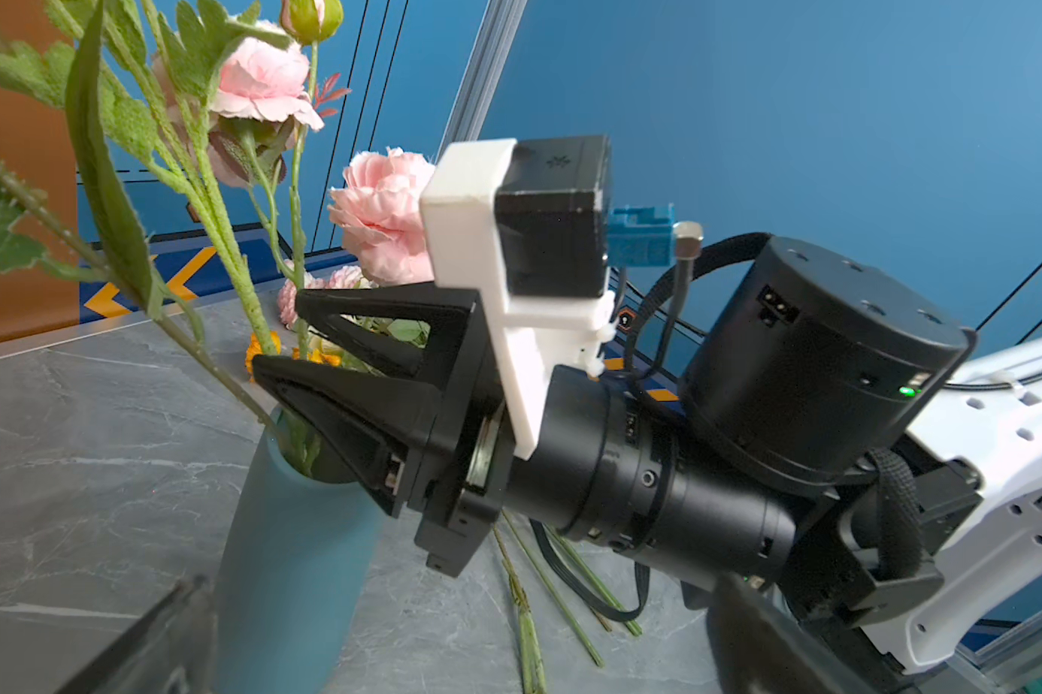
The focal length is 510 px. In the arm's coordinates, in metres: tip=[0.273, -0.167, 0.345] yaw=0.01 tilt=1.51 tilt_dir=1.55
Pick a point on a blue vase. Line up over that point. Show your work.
Blue vase: at (304, 535)
Where the gripper would land: below the image
Gap right in the image: about -0.028 m
Gap up in the image: about 0.116 m
Image right, in the arm's axes = (cos(yaw), sin(yaw)) = (cos(0.01), sin(0.01)) = (1.000, 0.010)
Image up, in the arm's axes = (-sin(yaw), cos(yaw)) = (-0.010, 1.000)
Move = gap right * image right + gap up * image up = -0.028 * (1.000, 0.010) + 0.116 * (-0.010, 1.000) = (-0.029, 0.116) m
Target = tip + move = (0.273, -0.167) + (-0.029, 0.116) = (0.244, -0.051) m
Distance to move = sqrt((-0.029)^2 + 0.116^2) = 0.120 m
Lined up to begin with (within 0.02 m)? 0.120 >= 0.02, so no
